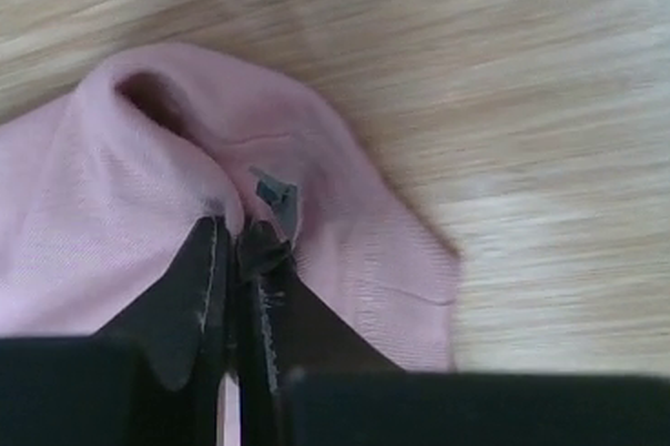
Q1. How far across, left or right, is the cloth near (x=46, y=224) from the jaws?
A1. 4.8 centimetres to the left to line up with the cloth near (x=46, y=224).

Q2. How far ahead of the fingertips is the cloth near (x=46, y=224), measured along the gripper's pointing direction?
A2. Roughly 1.8 centimetres ahead of the tips.

